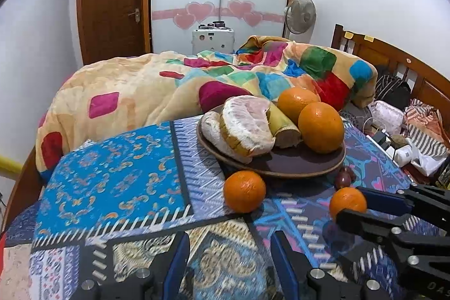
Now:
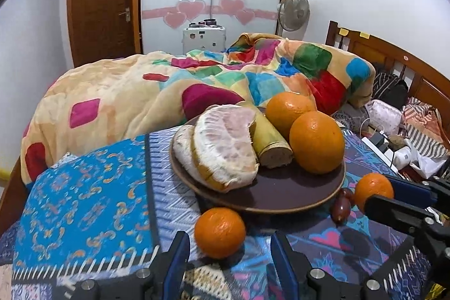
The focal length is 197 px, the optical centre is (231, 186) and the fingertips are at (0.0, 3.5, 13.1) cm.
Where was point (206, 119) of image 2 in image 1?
[231, 104]
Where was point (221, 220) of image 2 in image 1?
[247, 177]
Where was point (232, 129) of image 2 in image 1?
[253, 113]
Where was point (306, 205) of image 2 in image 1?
[314, 172]
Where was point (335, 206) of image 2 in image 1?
[338, 178]
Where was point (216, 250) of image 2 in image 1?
[242, 204]
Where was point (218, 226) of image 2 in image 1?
[245, 182]
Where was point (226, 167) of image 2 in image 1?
[251, 137]
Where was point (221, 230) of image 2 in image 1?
[248, 184]
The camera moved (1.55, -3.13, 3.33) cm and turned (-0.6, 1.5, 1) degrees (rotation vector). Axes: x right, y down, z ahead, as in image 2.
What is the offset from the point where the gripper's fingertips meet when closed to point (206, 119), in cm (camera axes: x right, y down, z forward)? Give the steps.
Match in image 1: (231, 104)
Lens distortion: too large to triangulate
Estimated depth ≈ 16.3 cm
Right of the camera ≈ -2.1 cm
Down from the camera ≈ -5.7 cm
From the fingertips = (right, down, depth) - fingertips = (-2.1, -5.7, 16.3) - (0.0, 3.5, 13.1) = (-2.1, -9.2, 3.2) cm
Between the fingers? no
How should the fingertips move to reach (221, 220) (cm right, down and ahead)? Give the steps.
Match in image 1: (247, 177)
Lens distortion: small
Without the rotation = (247, 177) rotated by (0.6, -1.5, -1) degrees = (242, 175)
Shift in y = 175 - 220 = -45 px
Pixels from centre = 175 - 186 = -11 px
Depth = (focal length · move down - pixels from centre · move ahead) / shift = (197 · (-3.13) - (-11) · 3.33) / (-45) = (-616.61 - (-36.63)) / (-45) = -579.98 / (-45) = 12.9 cm
Right of the camera = (x - centre x) · depth / focal length = (221 - 231) · 12.9 / 197 = -0.7 cm
Down from the camera = (y - centre y) · depth / focal length = (220 - 186) · 12.9 / 197 = 2.2 cm
From the fingertips = (right, down, depth) - fingertips = (-0.7, 2.2, 12.9) - (0.0, 3.5, 13.1) = (-0.7, -1.3, -0.2) cm
Between the fingers? maybe
